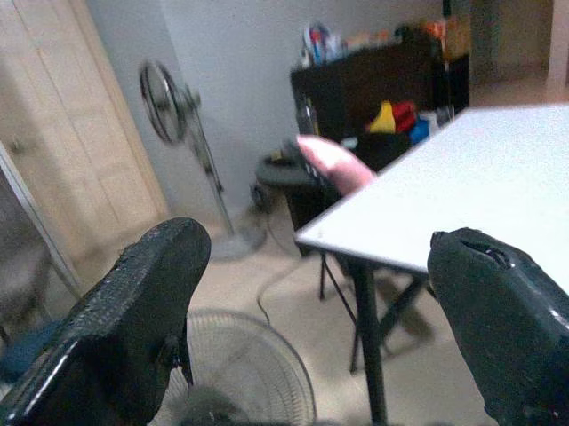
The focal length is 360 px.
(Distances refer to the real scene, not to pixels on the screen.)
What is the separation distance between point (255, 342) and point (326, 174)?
0.463m

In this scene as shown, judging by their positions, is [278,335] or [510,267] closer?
[510,267]

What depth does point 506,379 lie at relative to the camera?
70 mm

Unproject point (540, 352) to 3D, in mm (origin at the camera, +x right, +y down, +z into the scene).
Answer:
(43, 24, 62)

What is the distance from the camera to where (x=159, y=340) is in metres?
0.070

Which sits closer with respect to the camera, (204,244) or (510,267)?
(510,267)

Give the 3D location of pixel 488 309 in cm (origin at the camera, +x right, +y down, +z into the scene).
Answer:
(4.1, 2.0, 7.5)

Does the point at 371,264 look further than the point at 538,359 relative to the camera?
Yes

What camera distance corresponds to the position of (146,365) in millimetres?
67

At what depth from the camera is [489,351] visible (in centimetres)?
7.5

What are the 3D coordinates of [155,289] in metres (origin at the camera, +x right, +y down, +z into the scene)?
(-0.025, 0.014, 0.069)

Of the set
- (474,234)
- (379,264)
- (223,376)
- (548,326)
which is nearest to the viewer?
(548,326)

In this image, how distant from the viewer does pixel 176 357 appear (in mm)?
77

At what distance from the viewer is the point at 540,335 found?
0.203 ft

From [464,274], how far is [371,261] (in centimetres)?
40.3

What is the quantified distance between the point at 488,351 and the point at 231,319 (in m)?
0.712

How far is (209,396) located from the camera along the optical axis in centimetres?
67.9

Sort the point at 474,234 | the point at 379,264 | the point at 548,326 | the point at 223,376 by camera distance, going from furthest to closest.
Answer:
the point at 223,376 > the point at 379,264 > the point at 474,234 > the point at 548,326

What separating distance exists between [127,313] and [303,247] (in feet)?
1.683

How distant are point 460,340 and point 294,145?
38.25 inches

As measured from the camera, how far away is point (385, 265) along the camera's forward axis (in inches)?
18.21

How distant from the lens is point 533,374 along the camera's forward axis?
2.52 inches

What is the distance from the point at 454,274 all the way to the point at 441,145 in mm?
796
